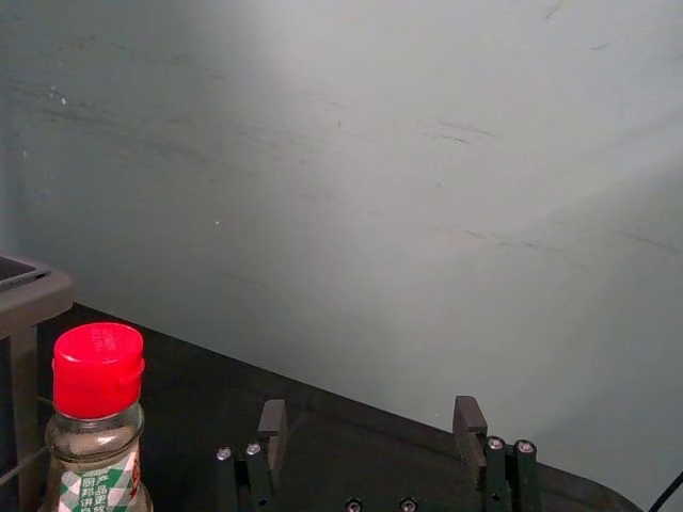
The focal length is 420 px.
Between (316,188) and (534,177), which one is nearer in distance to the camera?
(534,177)

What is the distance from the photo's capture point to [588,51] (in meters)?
0.545

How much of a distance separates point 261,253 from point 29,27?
0.556m

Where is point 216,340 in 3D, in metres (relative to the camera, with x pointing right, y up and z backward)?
(-0.238, -0.161, -0.804)

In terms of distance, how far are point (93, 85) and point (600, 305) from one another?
2.956 ft

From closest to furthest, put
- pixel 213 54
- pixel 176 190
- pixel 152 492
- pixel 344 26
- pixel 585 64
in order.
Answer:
pixel 152 492, pixel 585 64, pixel 344 26, pixel 213 54, pixel 176 190

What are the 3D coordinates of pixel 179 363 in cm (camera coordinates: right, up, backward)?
(-16.0, -10.6, -41.6)

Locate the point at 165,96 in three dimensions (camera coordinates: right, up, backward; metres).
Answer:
(-0.290, 0.267, -0.694)

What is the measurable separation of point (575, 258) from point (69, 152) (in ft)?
2.887

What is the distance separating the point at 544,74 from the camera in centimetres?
56.2

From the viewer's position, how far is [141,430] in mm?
171

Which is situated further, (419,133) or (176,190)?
(176,190)

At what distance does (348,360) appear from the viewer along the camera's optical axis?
0.750m

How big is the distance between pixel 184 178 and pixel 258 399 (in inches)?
18.64

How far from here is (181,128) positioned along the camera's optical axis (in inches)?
27.64

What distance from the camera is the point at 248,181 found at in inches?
27.61

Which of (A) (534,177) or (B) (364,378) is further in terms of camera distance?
(B) (364,378)

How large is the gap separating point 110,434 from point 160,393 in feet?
0.776

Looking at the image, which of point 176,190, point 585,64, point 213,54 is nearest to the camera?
point 585,64

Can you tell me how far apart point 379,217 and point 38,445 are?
53.6 cm

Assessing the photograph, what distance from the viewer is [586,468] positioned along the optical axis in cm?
70.8

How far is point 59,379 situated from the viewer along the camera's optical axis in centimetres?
14.9

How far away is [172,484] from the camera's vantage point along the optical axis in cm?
29.0
